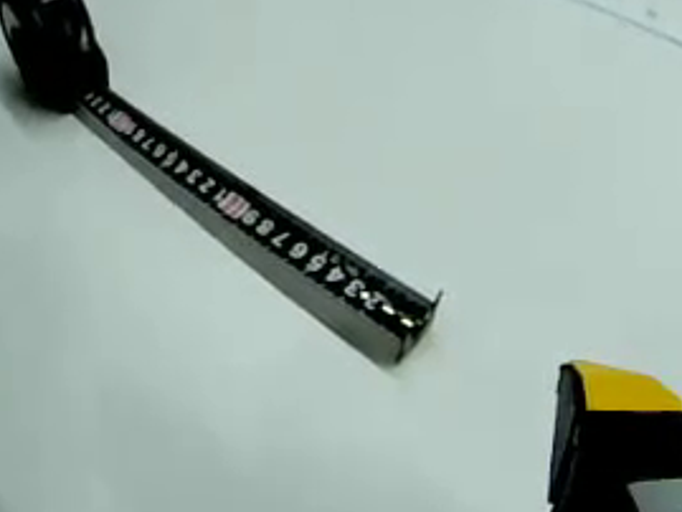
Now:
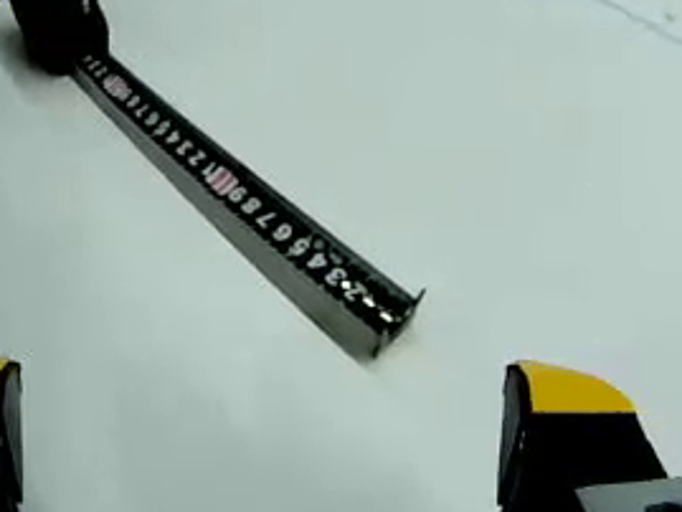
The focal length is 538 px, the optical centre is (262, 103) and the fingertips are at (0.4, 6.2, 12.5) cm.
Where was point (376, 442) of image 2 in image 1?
[405, 444]
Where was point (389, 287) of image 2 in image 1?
[407, 293]
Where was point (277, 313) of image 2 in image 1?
[295, 325]
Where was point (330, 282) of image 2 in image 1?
[350, 294]
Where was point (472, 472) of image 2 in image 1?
[502, 468]
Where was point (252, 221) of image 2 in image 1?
[267, 242]
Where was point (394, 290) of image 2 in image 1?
[412, 295]
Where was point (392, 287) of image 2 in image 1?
[410, 293]
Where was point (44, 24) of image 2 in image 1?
[43, 63]
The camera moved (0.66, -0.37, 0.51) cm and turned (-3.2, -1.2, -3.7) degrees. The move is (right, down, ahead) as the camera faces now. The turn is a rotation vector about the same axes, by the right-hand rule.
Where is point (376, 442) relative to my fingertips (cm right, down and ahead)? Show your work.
Match in image 1: (405, 444)
Lens distortion: too large to triangulate
Depth by eye ≈ 15.6 cm
Right of the camera ≈ 3.9 cm
Down from the camera ≈ 11.7 cm
Offset = (right, down, depth) - fingertips = (3.9, 11.7, 15.6) - (0.4, 6.2, 12.5) = (3.5, 5.5, 3.1) cm
Would closing now pinch that exact spot? no
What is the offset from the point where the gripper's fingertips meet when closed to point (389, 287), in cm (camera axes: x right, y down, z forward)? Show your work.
Match in image 1: (407, 293)
Lens distortion: too large to triangulate
Depth by eye ≈ 18.9 cm
Right of the camera ≈ 4.7 cm
Down from the camera ≈ 6.9 cm
Offset = (right, down, depth) - fingertips = (4.7, 6.9, 18.9) - (0.4, 6.2, 12.5) = (4.3, 0.7, 6.4) cm
Would closing now pinch that exact spot? no
